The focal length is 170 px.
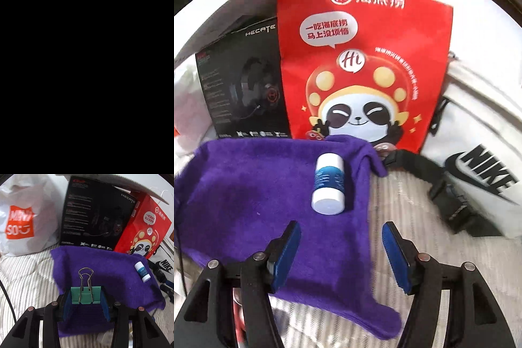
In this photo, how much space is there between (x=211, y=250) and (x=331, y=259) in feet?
0.524

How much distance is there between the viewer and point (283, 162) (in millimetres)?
249

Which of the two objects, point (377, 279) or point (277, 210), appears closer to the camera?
point (377, 279)

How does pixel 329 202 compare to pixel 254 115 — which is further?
pixel 254 115

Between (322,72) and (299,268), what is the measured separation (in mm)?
242

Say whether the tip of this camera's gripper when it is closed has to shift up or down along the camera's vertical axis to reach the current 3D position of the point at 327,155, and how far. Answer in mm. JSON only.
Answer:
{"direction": "up", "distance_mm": 67}

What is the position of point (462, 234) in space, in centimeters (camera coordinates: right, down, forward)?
(16.5, 8.3, 18.2)

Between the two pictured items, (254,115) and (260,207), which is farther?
(254,115)

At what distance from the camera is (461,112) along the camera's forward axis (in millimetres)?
181

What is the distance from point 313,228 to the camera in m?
0.180

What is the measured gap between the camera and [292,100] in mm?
225

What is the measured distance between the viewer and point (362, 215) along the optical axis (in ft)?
0.536

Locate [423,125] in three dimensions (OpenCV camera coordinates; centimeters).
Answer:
(11.9, -7.7, 22.9)

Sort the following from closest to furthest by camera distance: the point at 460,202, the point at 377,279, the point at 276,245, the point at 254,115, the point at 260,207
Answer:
the point at 276,245 < the point at 377,279 < the point at 460,202 < the point at 260,207 < the point at 254,115

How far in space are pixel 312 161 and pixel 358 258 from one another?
161mm

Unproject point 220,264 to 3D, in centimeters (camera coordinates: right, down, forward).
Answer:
(-6.6, 4.6, 5.7)

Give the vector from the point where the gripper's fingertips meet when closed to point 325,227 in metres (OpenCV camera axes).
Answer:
(-0.022, 0.019, 0.054)

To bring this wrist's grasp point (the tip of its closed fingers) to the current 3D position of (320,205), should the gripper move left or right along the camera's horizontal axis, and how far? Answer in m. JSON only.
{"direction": "left", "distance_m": 0.026}

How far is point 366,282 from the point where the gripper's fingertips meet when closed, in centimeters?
5.3

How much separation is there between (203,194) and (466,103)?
1.418ft

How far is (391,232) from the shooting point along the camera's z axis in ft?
0.321

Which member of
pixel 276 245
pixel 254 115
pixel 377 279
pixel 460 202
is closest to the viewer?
pixel 276 245

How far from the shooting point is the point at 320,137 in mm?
261

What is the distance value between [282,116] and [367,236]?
9.41 inches

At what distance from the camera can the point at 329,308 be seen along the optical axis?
9.7 cm

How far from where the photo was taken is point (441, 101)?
20.4 cm

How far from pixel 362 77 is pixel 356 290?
0.236 metres
